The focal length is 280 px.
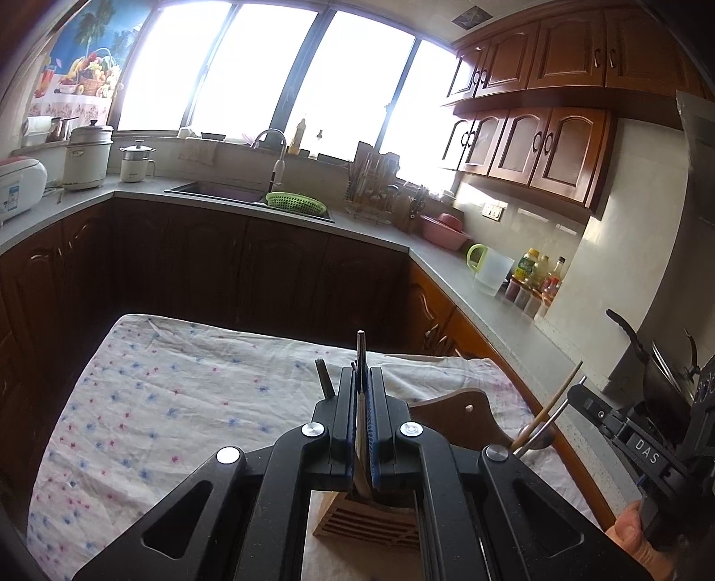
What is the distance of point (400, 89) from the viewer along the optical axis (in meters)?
1.355

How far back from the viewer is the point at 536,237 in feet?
3.940

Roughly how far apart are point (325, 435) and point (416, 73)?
205.7 centimetres

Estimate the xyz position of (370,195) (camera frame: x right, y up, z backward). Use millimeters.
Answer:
(54, 635, -1492)

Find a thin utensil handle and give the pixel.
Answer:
(359, 352)

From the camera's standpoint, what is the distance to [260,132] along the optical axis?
1.299 m

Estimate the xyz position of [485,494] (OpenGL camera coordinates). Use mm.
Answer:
(35, -53, -59)

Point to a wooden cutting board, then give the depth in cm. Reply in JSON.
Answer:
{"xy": [460, 418], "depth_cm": 19.3}

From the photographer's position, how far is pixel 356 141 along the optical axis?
1.502 metres

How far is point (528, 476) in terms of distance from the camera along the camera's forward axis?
0.054 meters

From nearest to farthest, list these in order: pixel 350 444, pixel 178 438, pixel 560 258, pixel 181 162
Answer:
pixel 350 444, pixel 178 438, pixel 560 258, pixel 181 162

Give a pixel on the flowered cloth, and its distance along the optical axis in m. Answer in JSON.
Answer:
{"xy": [178, 402], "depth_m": 0.280}

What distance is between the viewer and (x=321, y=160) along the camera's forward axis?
1516mm

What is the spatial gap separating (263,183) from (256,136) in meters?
0.315

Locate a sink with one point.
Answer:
(223, 190)

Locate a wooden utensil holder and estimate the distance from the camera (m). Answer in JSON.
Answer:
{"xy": [367, 520], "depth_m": 0.167}

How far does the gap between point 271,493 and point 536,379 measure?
646 mm

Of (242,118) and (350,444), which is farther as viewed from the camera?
(242,118)

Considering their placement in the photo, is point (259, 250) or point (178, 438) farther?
point (259, 250)

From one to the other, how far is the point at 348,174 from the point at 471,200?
0.871m

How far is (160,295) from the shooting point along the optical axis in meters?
1.068

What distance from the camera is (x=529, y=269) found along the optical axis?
1.119 metres
